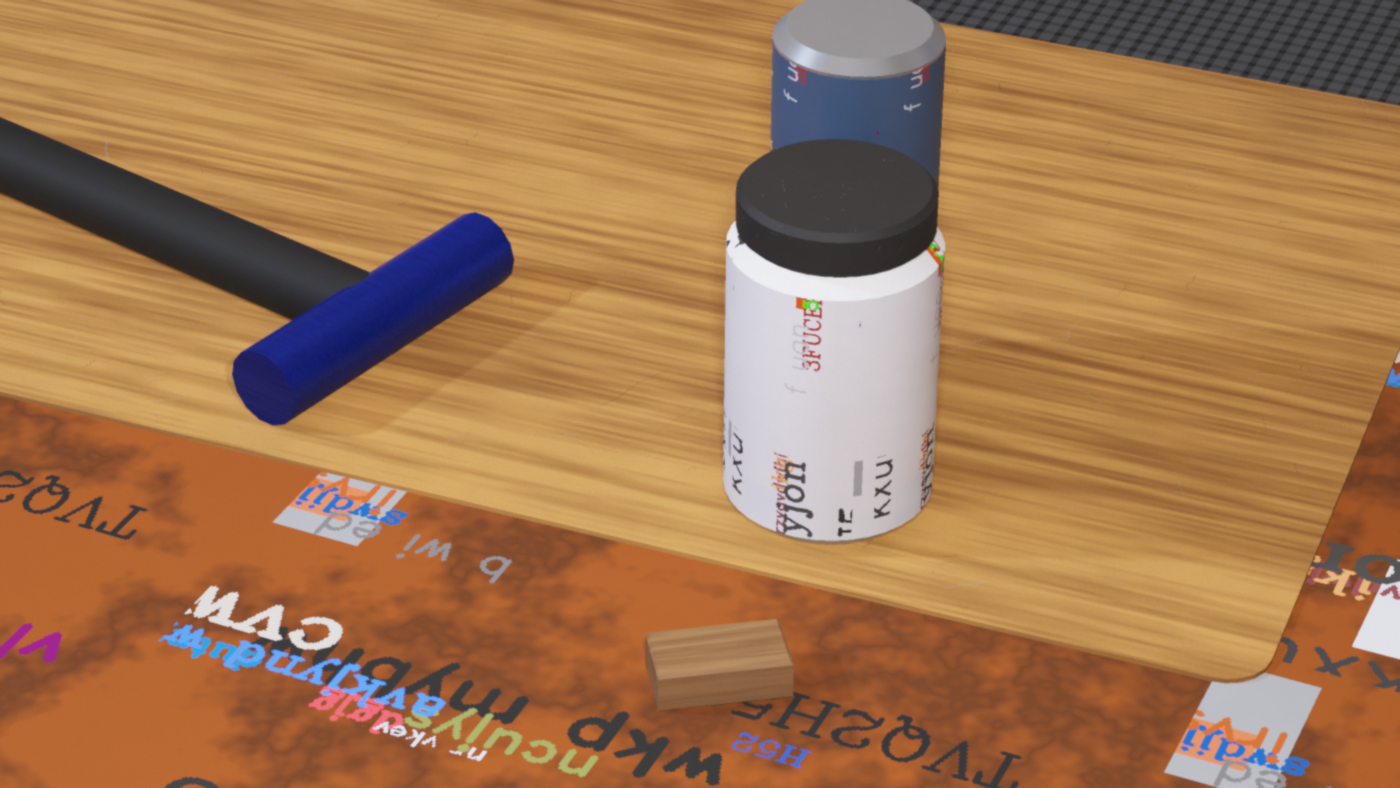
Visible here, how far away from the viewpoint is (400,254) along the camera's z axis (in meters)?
1.14

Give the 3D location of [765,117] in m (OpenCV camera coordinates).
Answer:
(0.024, -0.103, 1.270)

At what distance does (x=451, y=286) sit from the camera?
3.719ft

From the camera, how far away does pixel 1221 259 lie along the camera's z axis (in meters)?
1.19

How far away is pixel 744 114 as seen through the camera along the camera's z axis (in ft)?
4.17

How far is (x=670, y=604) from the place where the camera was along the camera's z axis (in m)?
1.02

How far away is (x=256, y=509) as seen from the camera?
105.9 cm

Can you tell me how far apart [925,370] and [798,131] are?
8.5 centimetres

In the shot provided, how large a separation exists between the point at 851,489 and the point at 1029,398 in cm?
11.0

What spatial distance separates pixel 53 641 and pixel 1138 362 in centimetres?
36.8

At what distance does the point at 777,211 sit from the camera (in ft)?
3.25

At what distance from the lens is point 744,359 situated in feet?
3.33

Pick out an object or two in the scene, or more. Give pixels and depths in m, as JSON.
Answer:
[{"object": "block", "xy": [719, 664], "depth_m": 0.974}, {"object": "hammer", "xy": [267, 270], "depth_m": 1.136}]

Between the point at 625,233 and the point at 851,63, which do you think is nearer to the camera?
the point at 851,63

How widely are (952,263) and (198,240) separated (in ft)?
0.85

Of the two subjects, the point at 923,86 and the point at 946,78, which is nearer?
the point at 923,86

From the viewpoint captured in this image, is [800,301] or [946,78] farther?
[946,78]

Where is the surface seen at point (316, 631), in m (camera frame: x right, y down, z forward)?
(-0.113, 0.070, 1.007)
